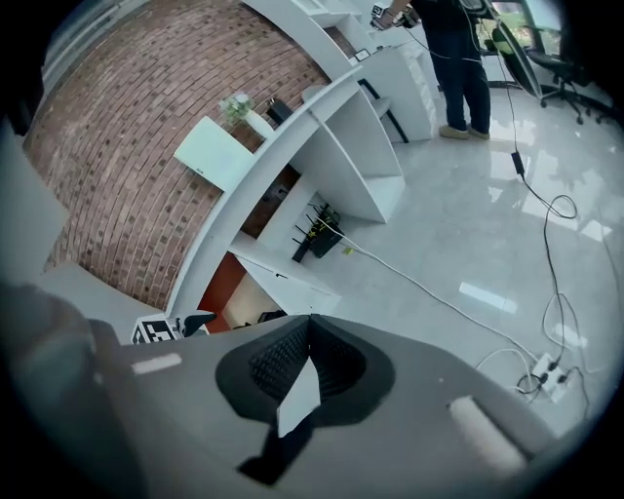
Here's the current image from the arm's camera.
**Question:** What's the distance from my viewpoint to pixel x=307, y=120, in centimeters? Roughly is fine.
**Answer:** about 39 cm

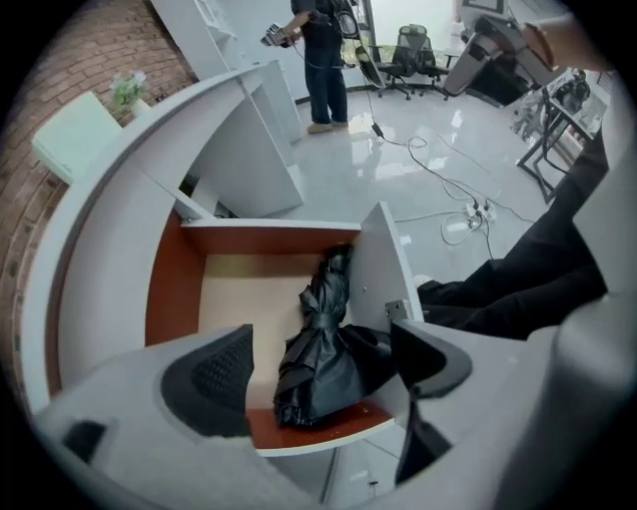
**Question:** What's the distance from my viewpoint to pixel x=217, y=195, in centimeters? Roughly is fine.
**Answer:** about 71 cm

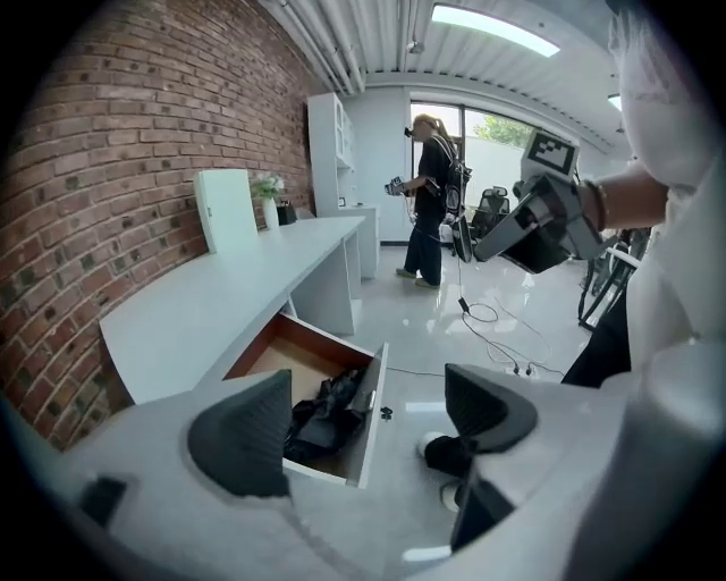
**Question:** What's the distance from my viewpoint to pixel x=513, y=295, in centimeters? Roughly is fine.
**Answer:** about 157 cm

